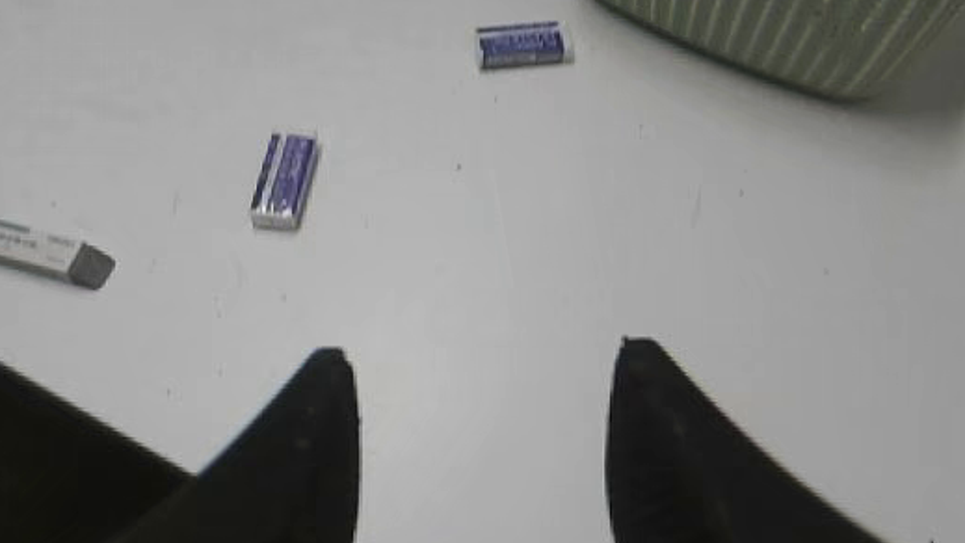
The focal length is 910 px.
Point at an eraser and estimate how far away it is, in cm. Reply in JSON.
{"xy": [290, 160], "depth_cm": 40.3}
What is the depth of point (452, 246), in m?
0.40
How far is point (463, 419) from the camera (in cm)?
35.5
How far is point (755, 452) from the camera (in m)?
0.09
